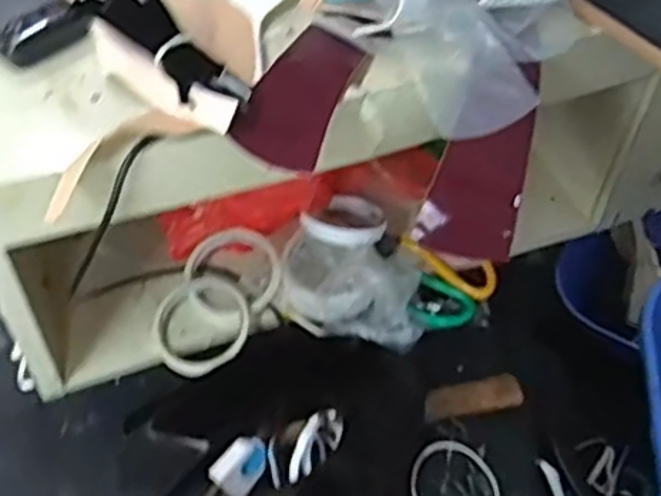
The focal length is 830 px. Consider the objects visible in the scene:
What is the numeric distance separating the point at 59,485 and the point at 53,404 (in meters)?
0.077

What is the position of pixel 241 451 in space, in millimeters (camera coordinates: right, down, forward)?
(-73, 163, 675)

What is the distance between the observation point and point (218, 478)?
667 mm

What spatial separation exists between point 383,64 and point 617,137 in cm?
30.0

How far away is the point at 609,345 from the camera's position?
146.8cm

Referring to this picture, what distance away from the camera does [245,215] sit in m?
0.815

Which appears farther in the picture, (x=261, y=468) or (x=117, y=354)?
(x=117, y=354)

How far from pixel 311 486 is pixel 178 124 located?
0.989 ft

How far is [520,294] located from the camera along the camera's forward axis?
145.5 cm

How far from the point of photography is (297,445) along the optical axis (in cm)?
68.7

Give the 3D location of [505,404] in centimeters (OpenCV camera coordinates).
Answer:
(14.7, 13.2, 73.4)

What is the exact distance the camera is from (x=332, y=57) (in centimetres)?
65.4

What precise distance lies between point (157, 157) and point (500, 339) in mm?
388

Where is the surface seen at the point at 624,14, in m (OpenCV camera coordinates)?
(0.224, -0.180, 0.649)

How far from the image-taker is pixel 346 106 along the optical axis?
0.612 m

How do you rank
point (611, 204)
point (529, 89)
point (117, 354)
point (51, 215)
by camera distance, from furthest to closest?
1. point (611, 204)
2. point (117, 354)
3. point (529, 89)
4. point (51, 215)

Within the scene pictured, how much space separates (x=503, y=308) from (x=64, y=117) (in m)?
0.989

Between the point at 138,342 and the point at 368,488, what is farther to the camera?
the point at 138,342

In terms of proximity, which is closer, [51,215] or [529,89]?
[51,215]

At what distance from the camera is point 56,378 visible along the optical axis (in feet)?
2.368

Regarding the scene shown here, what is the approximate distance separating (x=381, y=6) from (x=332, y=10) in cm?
5.3

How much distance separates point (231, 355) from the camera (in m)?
0.753

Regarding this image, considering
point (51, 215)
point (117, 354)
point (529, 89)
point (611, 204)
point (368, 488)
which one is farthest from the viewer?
point (611, 204)
